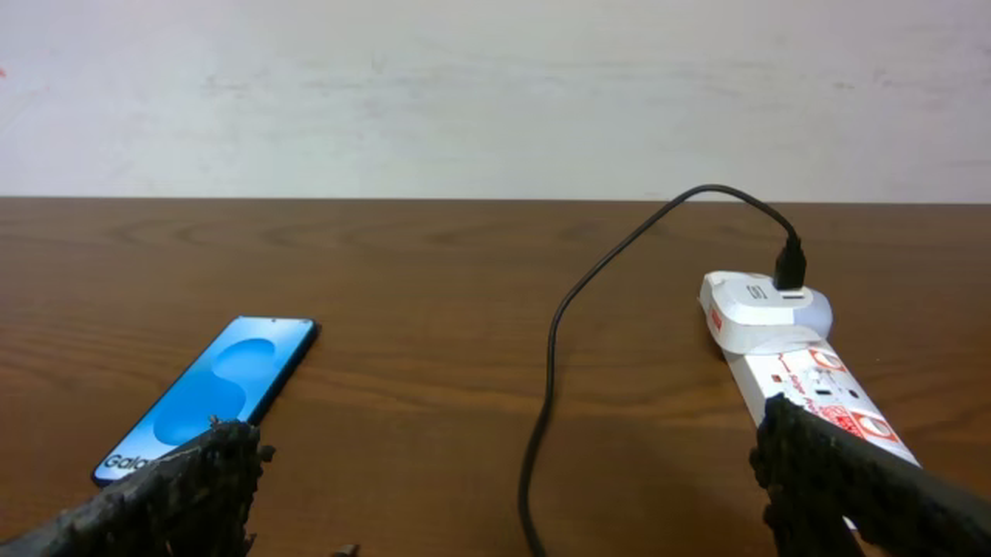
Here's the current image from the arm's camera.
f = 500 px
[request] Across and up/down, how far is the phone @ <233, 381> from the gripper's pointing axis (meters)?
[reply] Aligning the claw with the phone @ <233, 381> in the end effector's frame takes 0.180m to the left and 0.139m down.
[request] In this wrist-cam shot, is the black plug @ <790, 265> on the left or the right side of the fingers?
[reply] Right.
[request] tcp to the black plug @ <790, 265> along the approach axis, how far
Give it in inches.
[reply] It's 9.0in.
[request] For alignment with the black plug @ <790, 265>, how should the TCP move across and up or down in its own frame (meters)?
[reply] Move the gripper 0.194m to the right and 0.057m down.
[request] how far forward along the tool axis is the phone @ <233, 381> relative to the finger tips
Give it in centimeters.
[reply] 21.1cm from the fingertips.
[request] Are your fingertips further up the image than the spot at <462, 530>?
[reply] Yes.
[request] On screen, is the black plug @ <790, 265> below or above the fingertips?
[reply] In the 2D image, the black plug @ <790, 265> is above the fingertips.
